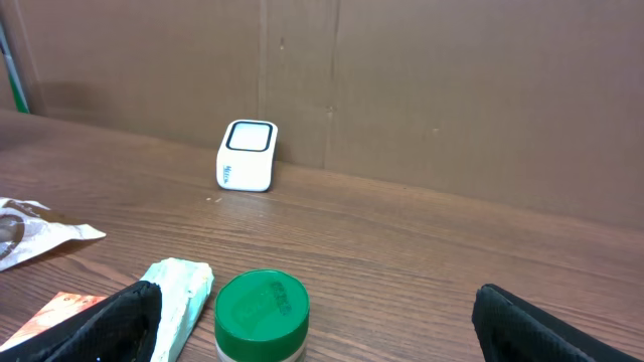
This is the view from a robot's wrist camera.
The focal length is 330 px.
Suppose the image is cut in two down the middle and only the right piece is saved. Is the part of the beige snack bag near <36, 229> in the saved piece? Answer in JSON. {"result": "no"}
Suppose the picture is shown in a mirror. Does the red packet near <67, 303> then appear on the right? Answer in JSON. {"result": "yes"}
